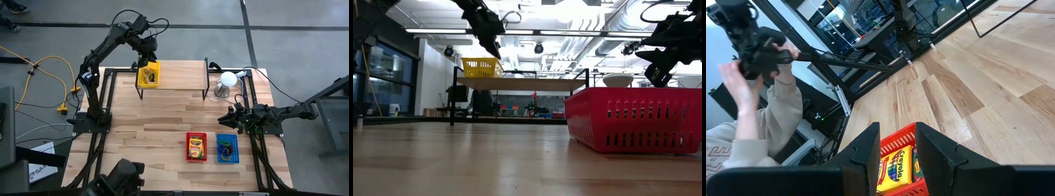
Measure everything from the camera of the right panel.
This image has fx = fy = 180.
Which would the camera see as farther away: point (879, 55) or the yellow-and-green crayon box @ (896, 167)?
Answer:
point (879, 55)
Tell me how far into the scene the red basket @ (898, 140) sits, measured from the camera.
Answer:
~0.310 m
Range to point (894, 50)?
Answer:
~1.179 m
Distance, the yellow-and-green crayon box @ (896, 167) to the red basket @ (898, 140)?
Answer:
~0.051 m
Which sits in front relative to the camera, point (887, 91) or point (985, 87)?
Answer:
point (985, 87)
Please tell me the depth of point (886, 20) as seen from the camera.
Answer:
~1.170 m
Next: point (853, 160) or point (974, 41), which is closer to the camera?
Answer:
point (853, 160)
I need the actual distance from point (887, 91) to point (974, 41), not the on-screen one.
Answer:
~0.320 m
